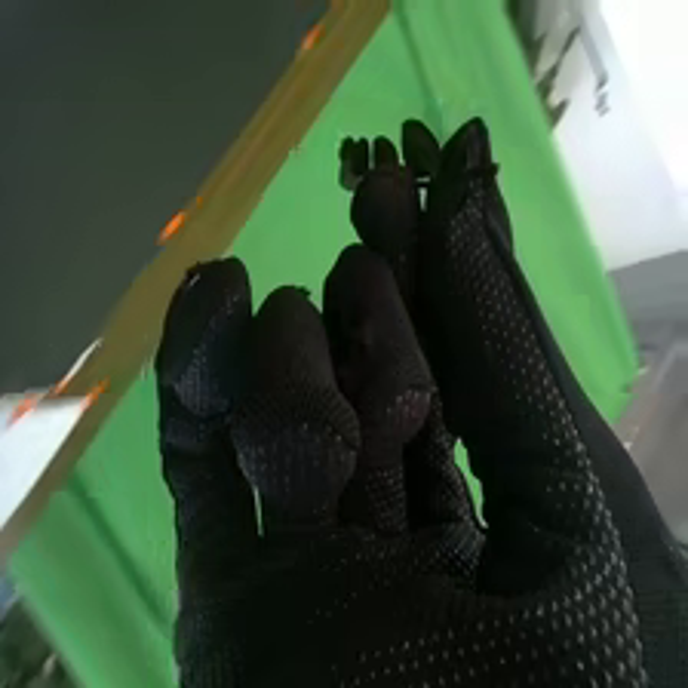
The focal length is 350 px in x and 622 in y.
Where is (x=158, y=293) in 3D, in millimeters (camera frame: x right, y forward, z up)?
(-191, 348, 27)

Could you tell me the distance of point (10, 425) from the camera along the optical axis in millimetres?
257

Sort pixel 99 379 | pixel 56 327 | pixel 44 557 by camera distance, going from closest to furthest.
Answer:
pixel 56 327
pixel 99 379
pixel 44 557

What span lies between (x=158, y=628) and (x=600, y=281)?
1766 millimetres

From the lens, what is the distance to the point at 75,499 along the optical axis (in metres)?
1.15

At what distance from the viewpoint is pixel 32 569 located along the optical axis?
1119 mm

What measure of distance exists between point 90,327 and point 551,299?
140.6cm

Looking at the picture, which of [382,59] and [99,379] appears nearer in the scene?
[99,379]

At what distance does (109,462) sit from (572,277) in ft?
5.63

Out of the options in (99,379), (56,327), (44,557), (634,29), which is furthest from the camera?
(634,29)

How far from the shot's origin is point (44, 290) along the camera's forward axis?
8.47 inches

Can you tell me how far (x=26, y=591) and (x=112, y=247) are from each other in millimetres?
1315

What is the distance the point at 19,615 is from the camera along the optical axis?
2277 millimetres

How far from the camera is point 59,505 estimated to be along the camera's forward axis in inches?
45.03

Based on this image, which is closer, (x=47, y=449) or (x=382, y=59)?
(x=47, y=449)

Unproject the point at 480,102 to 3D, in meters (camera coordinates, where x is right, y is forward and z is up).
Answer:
(0.471, 1.219, 0.474)

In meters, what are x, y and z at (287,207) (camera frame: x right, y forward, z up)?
(-0.202, 1.165, 0.253)

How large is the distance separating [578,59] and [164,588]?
3048mm

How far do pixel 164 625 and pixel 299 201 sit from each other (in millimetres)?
936

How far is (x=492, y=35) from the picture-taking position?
1214mm

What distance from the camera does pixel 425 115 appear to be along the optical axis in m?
1.20

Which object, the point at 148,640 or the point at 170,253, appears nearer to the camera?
the point at 170,253

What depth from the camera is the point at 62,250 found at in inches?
8.33
